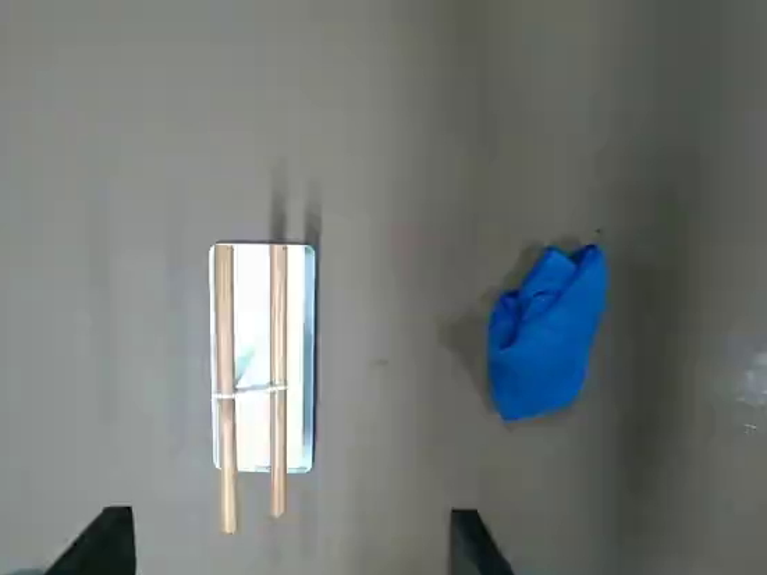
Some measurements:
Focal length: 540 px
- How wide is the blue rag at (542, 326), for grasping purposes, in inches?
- 3.9 inches or so.
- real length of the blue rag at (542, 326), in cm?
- Looks like 17.4 centimetres.
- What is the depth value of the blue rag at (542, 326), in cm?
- Somewhere near 52.1 centimetres.
